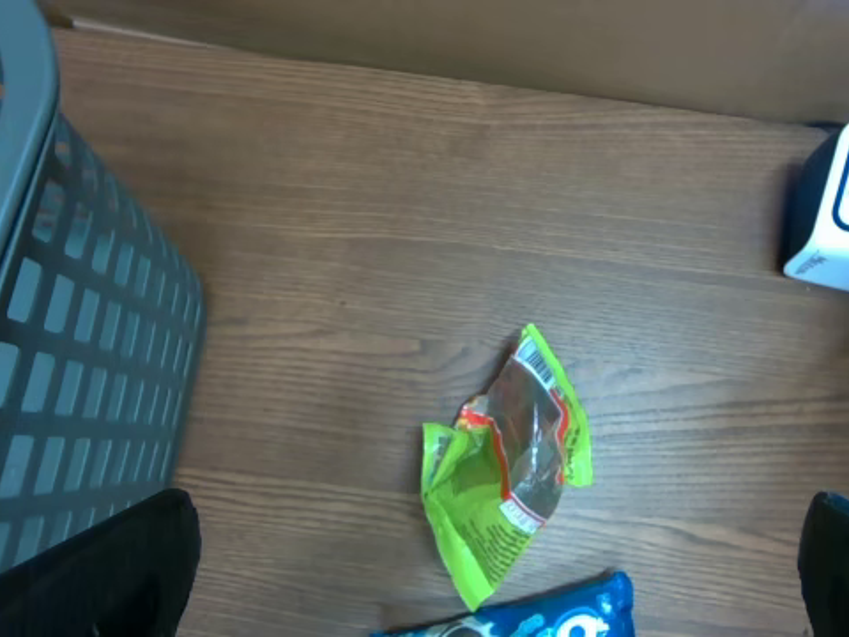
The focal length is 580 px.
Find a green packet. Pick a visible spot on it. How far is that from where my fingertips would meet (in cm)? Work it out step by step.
Where the fingertips would meet: at (487, 524), depth ≈ 9.5 cm
Green packet: at (503, 459), depth ≈ 40.8 cm
Forward = object depth - fingertip depth = 40.8 - 9.5 = 31.3 cm
Right of the fingertips ≈ 0.8 cm
Down from the fingertips ≈ 6.4 cm
Straight-line distance = sqrt(forward^2 + right^2 + down^2) = sqrt(31.3^2 + 0.8^2 + 6.4^2) = 32.0 cm
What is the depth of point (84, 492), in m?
0.313
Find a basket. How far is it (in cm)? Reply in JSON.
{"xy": [62, 292], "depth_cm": 26.8}
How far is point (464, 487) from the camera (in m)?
0.411
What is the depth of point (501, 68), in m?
0.534
